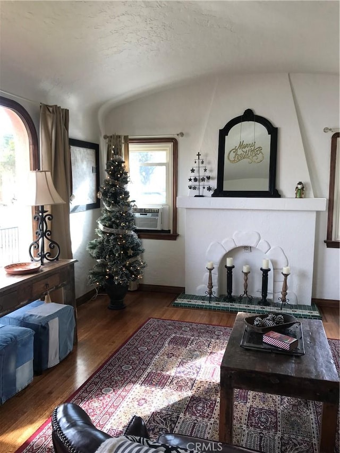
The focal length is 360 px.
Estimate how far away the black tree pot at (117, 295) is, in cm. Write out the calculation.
Edge pixels: (112, 280), (112, 309)
True span ≈ 36.2 cm
Apparent span = 309 − 280 = 29 px
Depth = focal length × true span ÷ apparent span = 360 × 36.2 ÷ 29 = 449.4 cm
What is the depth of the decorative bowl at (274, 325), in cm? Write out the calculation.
Edge pixels: (246, 326), (297, 321)
True span ≈ 34.9 cm
Apparent span = √((297 − 246)² + (326 − 321)²) = 51 px
Depth = focal length × true span ÷ apparent span = 360 × 34.9 ÷ 51 = 246.4 cm
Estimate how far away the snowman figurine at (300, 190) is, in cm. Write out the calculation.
Edge pixels: (300, 181), (300, 198)
True span ≈ 21.0 cm
Apparent span = 198 − 181 = 17 px
Depth = focal length × true span ÷ apparent span = 360 × 21.0 ÷ 17 = 444.7 cm
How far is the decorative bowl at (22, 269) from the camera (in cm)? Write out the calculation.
Edge pixels: (4, 269), (40, 266)
True span ≈ 30.6 cm
Apparent span = √((40 − 4)² + (269 − 266)²) = 36 px
Depth = focal length × true span ÷ apparent span = 360 × 30.6 ÷ 36 = 306.0 cm
